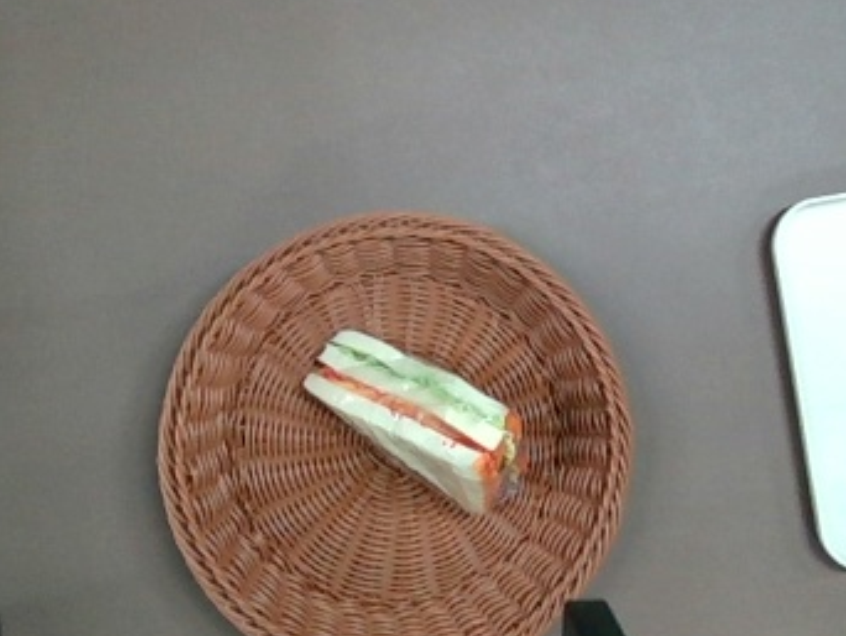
Placing a thin print of this photo face down on a lightbox and looking down through the paper, which side would the basket @ <243, 528> appear on: right or left?
Answer: right
If a lidar swept both from the same distance, which of the basket @ <243, 528> or the sandwich would it hit with fewer beams?
Answer: the sandwich
If I flick the basket @ <243, 528> sideways toward whichever left-or-right border of the image is closest, does it go right or left?
Answer: left
